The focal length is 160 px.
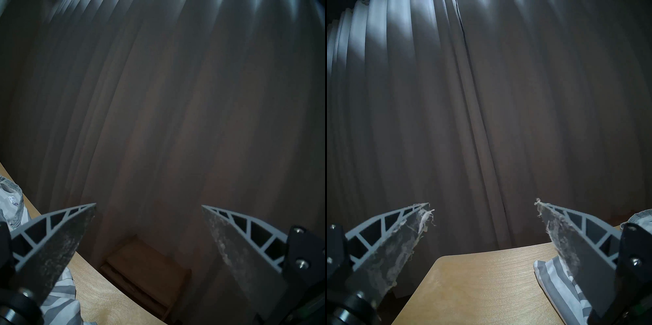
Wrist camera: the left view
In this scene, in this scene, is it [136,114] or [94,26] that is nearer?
[136,114]

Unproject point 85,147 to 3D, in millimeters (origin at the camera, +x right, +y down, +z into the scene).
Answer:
(-507, -101, 1001)

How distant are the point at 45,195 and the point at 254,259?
1568 millimetres

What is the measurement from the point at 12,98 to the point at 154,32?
1.987 metres

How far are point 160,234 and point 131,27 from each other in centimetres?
130.3

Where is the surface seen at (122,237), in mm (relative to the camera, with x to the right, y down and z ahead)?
(-248, 473, 957)

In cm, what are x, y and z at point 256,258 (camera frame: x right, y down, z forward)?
(3.9, 4.0, 6.1)

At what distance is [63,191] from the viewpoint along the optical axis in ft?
3.692

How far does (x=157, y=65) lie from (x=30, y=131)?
1.358 m

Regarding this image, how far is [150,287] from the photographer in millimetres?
653

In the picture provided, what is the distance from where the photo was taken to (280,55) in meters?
0.627

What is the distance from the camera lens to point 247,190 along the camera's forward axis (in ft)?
2.230

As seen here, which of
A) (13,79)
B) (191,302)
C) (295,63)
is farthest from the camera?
(13,79)

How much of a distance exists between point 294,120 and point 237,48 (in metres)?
0.438

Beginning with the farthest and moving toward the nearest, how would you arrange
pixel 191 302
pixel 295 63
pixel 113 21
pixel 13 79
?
pixel 13 79
pixel 113 21
pixel 191 302
pixel 295 63

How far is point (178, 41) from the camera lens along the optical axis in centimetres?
83.6

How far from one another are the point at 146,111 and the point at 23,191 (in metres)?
1.506

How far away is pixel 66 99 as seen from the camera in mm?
1134

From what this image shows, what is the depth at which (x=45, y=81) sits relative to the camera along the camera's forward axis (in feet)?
4.198

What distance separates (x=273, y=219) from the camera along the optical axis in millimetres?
623

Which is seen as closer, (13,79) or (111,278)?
(111,278)

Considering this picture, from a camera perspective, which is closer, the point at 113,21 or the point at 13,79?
the point at 113,21

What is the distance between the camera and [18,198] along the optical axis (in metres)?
0.326
